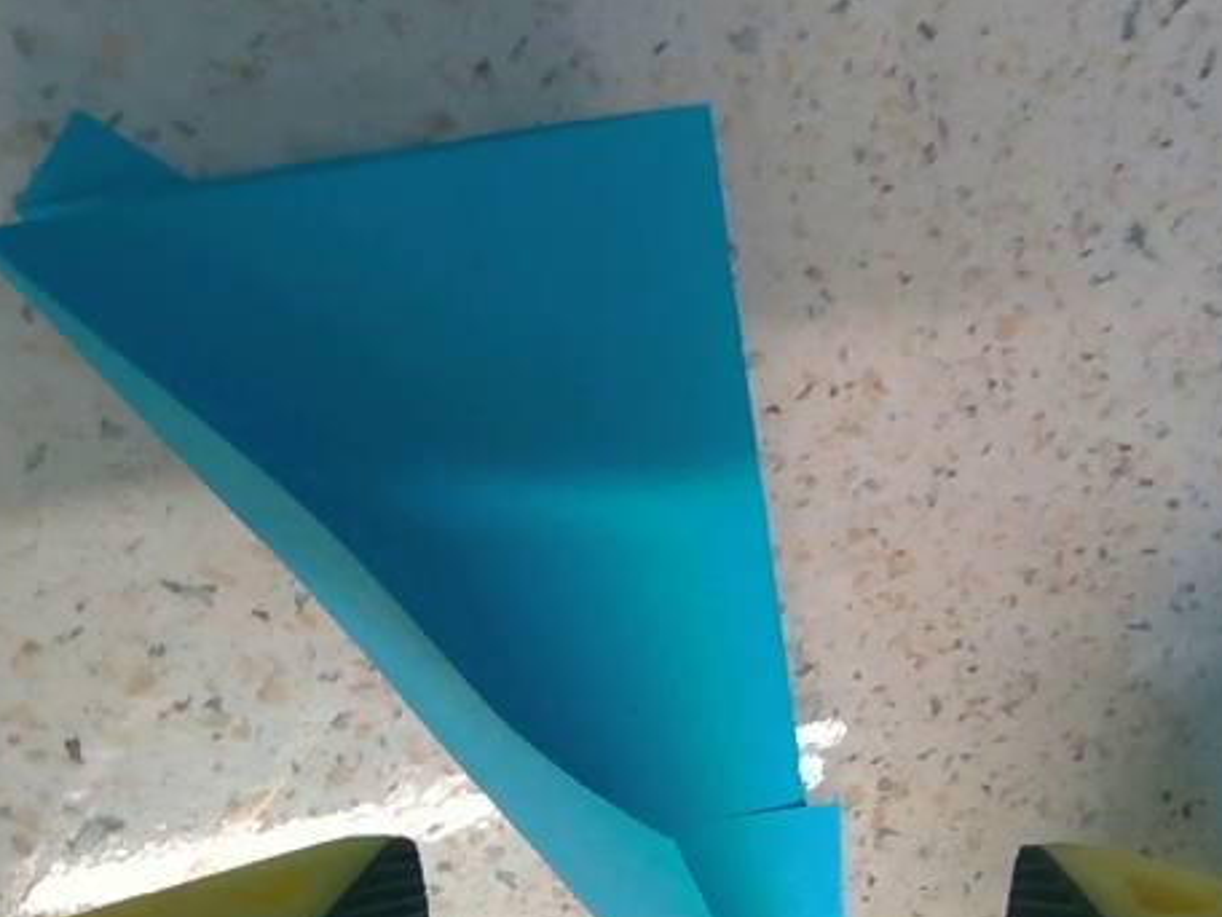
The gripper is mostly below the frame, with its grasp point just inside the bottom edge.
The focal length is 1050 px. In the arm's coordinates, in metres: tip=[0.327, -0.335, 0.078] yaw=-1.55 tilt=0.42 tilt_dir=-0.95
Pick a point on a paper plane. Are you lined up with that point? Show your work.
Paper plane: at (489, 481)
Spot straight below the gripper: (568, 644)
Offset right in the picture ≈ -0.009 m
Offset up in the picture ≈ 0.025 m
Picture right, in the arm's axes = (cos(yaw), sin(yaw)) = (cos(-1.55), sin(-1.55)) = (0.021, -1.000)
Picture up, in the arm's axes = (-sin(yaw), cos(yaw)) = (1.000, 0.021)
Move = offset right * picture right + offset up * picture up = -0.009 * (0.021, -1.000) + 0.025 * (1.000, 0.021) = (0.025, 0.010) m
Target = tip + move = (0.327, -0.335) + (0.025, 0.010) = (0.352, -0.325) m
Distance to move = sqrt(0.025^2 + 0.010^2) = 0.027 m
Lined up (within 0.02 m)? 0.027 >= 0.02, so no
